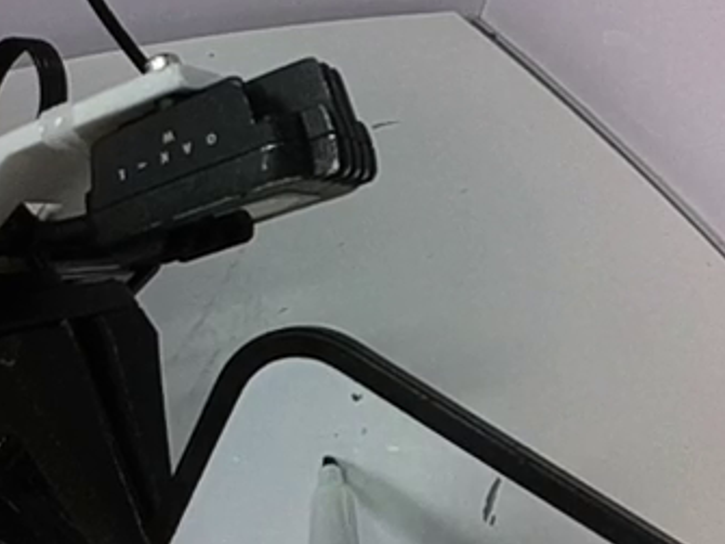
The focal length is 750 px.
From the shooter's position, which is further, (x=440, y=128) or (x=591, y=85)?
(x=591, y=85)

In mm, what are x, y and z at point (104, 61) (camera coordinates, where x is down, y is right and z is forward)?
(-162, -196, 533)

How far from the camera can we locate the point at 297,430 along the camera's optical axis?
0.13 meters

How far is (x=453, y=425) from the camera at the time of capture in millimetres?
122

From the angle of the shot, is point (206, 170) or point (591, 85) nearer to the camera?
point (206, 170)

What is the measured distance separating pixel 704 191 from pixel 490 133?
0.20 metres

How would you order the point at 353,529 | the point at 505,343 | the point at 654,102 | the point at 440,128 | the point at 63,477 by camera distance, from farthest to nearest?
the point at 654,102 → the point at 440,128 → the point at 505,343 → the point at 63,477 → the point at 353,529

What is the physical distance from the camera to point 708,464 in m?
0.39

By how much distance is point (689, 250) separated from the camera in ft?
1.75

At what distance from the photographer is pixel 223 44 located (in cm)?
58.4

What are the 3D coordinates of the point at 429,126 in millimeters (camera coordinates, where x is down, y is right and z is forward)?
(-111, 51, 561)

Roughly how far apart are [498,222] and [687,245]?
0.16 meters

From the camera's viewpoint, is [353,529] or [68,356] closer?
[353,529]

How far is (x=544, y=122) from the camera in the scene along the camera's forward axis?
2.001ft

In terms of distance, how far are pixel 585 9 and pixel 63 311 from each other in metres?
0.63

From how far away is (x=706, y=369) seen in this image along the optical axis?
0.45 meters

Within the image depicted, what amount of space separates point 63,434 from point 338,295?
28.8 centimetres

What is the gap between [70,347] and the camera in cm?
14.1

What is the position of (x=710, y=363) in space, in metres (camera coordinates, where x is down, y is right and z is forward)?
(0.057, 0.229, 0.451)

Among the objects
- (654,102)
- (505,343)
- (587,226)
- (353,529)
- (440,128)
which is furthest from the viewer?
(654,102)

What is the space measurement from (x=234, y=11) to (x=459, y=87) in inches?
7.90

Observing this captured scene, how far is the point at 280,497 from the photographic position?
134 millimetres

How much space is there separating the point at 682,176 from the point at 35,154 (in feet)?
1.94
